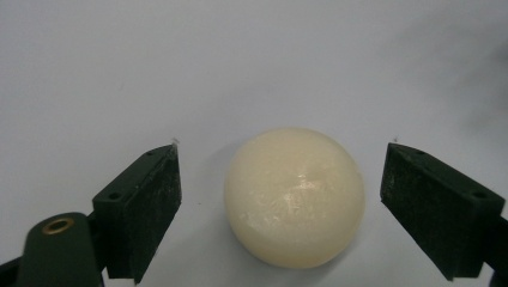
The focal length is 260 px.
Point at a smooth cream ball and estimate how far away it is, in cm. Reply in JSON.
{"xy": [295, 196], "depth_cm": 11.1}
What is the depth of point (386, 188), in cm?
9.4
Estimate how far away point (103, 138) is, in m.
0.170
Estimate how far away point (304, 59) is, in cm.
21.4
